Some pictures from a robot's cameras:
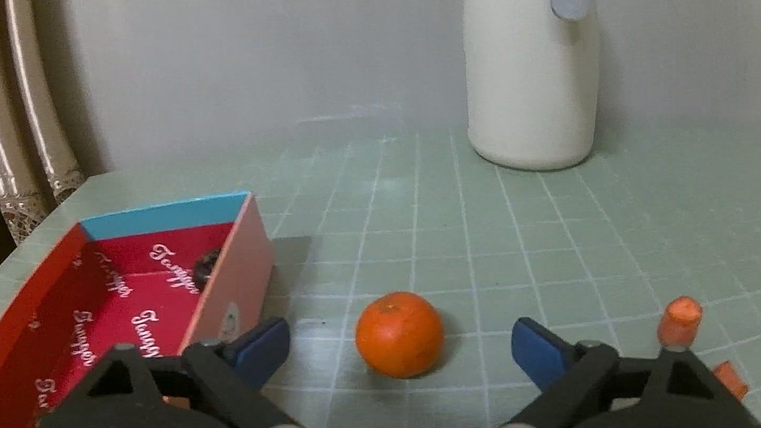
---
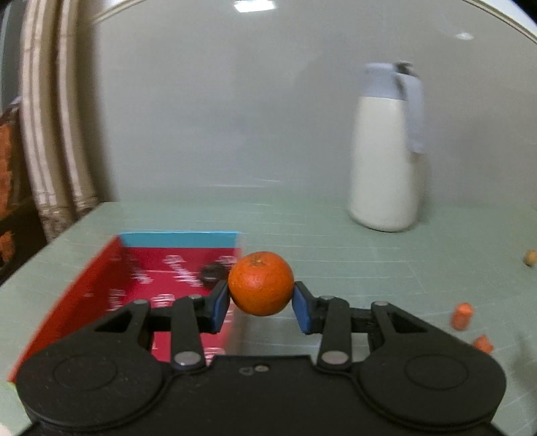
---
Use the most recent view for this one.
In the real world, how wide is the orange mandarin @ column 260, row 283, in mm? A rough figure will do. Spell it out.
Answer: thirty-five millimetres
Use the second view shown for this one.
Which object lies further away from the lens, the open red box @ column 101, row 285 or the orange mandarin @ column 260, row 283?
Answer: the open red box
